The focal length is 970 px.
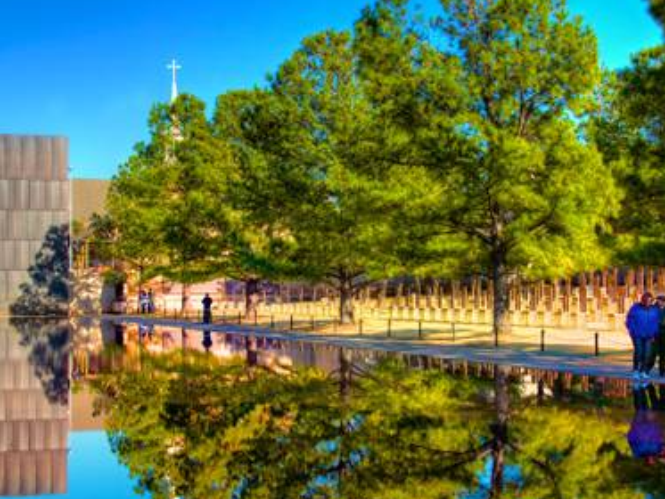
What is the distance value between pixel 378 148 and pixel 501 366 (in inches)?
495

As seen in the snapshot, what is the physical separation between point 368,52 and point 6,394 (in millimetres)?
21678

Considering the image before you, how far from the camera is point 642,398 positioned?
1897cm

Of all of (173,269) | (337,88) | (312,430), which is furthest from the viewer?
(173,269)

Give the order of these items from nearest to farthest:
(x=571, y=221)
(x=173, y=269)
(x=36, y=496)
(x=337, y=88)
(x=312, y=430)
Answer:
1. (x=36, y=496)
2. (x=312, y=430)
3. (x=571, y=221)
4. (x=337, y=88)
5. (x=173, y=269)

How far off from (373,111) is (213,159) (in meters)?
16.5

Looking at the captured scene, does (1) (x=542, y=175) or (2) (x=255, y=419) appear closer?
(2) (x=255, y=419)

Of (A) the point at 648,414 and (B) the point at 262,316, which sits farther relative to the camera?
(B) the point at 262,316

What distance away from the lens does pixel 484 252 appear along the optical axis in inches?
1442

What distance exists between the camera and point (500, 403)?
704 inches

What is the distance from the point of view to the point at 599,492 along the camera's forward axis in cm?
1000

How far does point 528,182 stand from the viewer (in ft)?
108

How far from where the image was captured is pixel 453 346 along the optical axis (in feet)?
113

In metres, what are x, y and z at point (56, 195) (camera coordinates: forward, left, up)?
(74.26, 21.29, 4.19)

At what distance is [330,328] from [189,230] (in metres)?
12.8

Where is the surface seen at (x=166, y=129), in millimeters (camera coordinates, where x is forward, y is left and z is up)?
(63071, 10810, 7838)

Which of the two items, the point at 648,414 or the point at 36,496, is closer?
the point at 36,496

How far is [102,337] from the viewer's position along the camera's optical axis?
144ft

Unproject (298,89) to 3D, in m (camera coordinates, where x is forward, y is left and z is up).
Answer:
(45.02, 1.57, 7.39)

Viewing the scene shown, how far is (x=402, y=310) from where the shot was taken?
64.7 m

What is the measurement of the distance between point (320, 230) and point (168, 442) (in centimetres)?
3120

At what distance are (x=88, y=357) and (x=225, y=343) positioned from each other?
862 cm

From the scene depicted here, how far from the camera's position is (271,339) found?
136 feet
